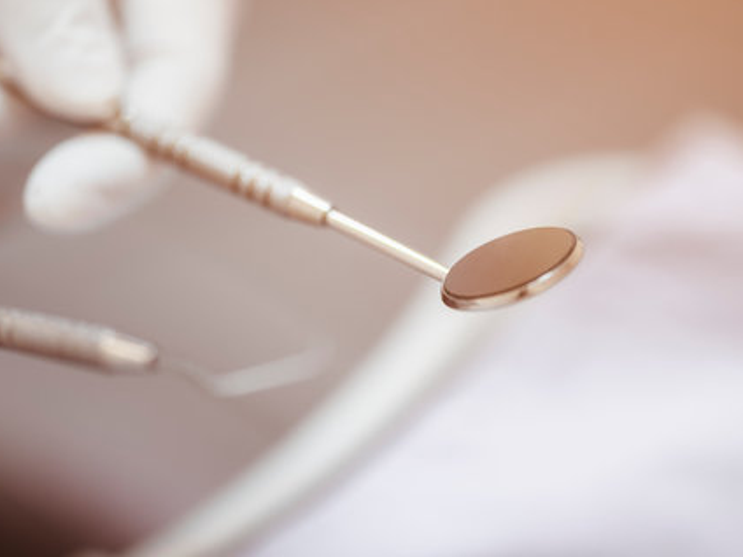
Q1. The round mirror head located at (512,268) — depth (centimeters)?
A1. 19

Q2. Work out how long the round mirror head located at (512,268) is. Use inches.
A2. 1

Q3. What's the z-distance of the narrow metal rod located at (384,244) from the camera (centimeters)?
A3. 21

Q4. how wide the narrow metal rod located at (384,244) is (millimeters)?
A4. 3

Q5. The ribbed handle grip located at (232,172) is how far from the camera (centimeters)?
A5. 23

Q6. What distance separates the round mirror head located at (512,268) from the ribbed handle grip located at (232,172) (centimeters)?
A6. 6

